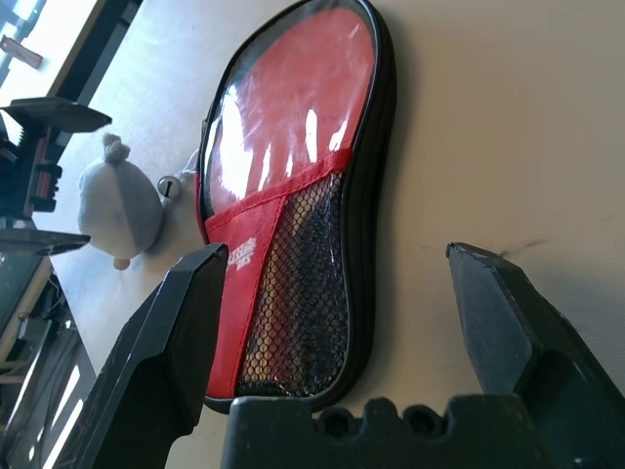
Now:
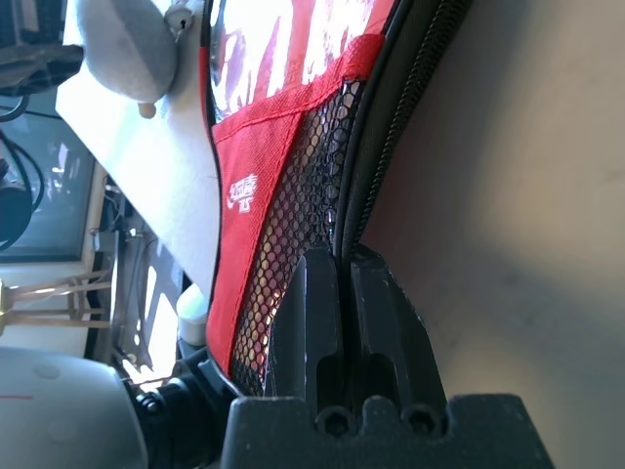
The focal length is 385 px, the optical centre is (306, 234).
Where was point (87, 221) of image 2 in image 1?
[19, 303]
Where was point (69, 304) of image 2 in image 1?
out of view
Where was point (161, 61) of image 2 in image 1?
[146, 232]
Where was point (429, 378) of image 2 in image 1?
on the gripper
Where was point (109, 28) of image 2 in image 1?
[109, 204]
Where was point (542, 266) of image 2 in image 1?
out of view
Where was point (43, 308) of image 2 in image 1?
out of view
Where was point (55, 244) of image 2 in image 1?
out of view
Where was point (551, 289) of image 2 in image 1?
out of view
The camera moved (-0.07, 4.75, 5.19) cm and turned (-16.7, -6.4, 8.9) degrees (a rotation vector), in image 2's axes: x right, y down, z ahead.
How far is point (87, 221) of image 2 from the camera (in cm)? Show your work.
Match in image 1: (19, 303)
Lens distortion: small
With the camera's turn undone = (19, 303) rotated by (16.7, 6.4, -8.9) degrees = (91, 226)
Parallax in y = 226 - 221 = 5 px, too small to triangulate
Estimated depth: about 290.7 cm
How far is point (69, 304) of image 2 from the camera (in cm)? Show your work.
Match in image 1: out of view, so can't triangulate
Estimated depth: about 255.7 cm
